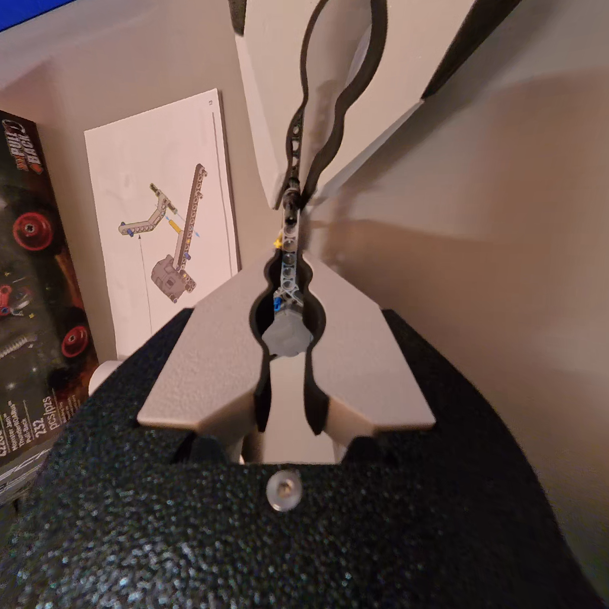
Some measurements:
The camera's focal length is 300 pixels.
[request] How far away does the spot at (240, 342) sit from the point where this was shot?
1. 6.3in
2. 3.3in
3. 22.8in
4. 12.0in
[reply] 2. 3.3in
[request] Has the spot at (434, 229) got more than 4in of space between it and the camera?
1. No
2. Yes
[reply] 2. Yes
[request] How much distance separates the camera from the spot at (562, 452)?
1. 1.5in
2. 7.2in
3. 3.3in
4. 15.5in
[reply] 2. 7.2in
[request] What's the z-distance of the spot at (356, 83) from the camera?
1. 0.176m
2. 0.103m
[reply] 2. 0.103m
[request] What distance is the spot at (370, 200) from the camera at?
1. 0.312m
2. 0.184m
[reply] 2. 0.184m
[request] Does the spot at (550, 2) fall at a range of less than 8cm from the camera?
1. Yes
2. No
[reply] 2. No
